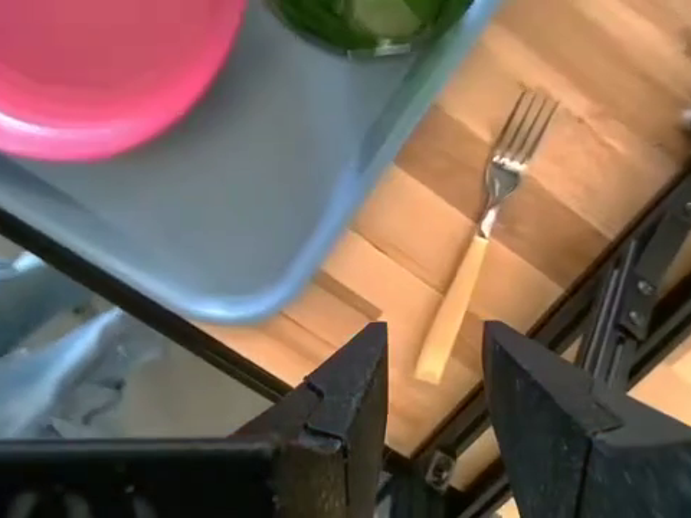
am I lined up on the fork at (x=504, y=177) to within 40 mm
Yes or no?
no

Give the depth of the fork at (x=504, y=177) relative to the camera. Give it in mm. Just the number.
294

